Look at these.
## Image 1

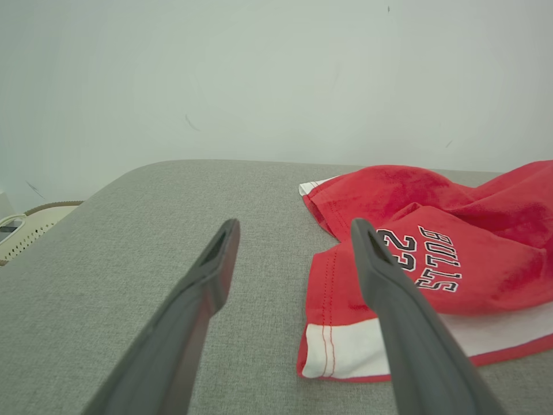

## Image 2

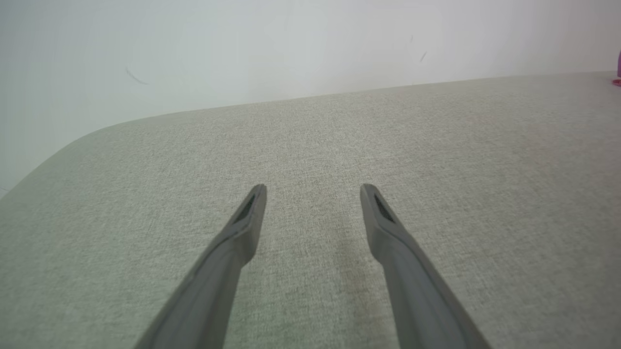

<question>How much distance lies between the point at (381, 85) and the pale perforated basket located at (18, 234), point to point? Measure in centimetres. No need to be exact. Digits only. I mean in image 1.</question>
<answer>86</answer>
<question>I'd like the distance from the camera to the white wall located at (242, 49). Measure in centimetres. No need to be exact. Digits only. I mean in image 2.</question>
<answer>42</answer>
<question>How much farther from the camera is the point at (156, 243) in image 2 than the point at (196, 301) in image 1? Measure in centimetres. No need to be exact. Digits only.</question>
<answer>6</answer>
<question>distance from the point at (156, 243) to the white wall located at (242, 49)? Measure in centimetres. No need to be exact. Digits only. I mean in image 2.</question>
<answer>38</answer>
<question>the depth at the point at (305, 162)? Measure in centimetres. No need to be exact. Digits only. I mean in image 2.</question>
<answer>19</answer>
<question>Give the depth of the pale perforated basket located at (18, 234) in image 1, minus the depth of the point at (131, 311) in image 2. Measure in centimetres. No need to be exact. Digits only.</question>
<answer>54</answer>
